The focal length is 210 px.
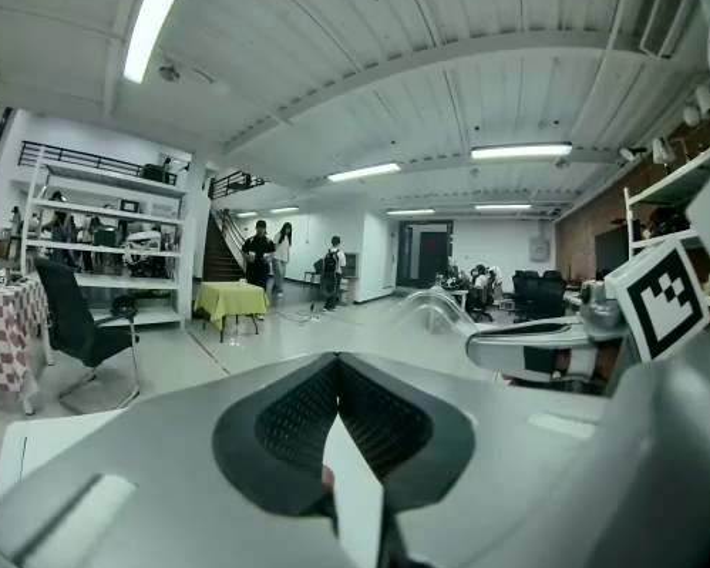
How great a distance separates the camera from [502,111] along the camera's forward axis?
5.753ft

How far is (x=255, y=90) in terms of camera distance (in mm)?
1630

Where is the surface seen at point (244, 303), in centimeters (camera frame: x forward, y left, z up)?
(250.4, 137.5, -28.0)

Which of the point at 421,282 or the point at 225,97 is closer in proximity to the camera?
the point at 225,97

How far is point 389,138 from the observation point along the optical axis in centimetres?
269.4

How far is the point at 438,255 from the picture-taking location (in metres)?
6.39

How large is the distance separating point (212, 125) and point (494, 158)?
4.37 m

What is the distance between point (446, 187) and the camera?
447.5 cm

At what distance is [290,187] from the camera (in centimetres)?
421.9

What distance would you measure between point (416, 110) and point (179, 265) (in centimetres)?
376.3

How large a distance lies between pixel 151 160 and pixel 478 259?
36.616ft

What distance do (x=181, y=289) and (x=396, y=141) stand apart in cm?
386.2

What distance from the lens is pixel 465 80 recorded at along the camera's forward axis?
1.41m

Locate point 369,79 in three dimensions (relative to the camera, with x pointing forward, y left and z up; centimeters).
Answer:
(144.0, -17.0, 185.8)

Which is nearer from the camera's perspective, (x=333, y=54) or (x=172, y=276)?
(x=333, y=54)

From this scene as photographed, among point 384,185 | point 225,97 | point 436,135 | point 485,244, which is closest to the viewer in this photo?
point 225,97

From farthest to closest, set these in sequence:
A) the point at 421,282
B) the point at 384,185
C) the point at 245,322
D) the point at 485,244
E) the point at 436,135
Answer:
1. the point at 421,282
2. the point at 485,244
3. the point at 384,185
4. the point at 245,322
5. the point at 436,135

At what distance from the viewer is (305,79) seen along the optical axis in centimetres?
153.6

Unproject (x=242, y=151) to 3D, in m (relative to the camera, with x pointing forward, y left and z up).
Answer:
(3.058, 1.995, 2.314)

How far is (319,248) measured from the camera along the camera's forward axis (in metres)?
5.77

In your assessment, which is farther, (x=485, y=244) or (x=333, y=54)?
(x=485, y=244)

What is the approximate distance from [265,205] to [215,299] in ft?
12.74

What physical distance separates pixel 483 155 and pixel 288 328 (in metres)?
3.68
